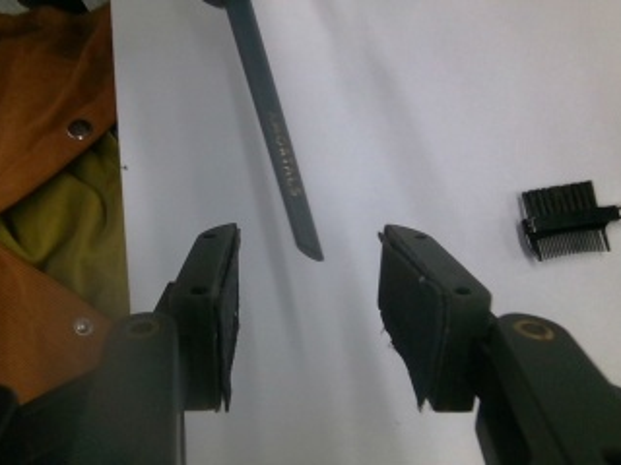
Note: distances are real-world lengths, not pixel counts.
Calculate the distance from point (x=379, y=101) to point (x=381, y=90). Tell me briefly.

Close to 5 millimeters.

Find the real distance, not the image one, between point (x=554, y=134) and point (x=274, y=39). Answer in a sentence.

The distance is about 116 millimeters.

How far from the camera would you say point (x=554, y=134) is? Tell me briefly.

Roughly 161 millimeters.

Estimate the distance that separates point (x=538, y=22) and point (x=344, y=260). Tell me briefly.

roughly 116 millimeters

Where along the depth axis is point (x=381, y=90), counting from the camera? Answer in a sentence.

It's 172 millimeters away.

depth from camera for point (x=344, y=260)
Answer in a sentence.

The camera is 166 millimeters from point (x=344, y=260).

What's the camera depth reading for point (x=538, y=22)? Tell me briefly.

Close to 166 millimeters.

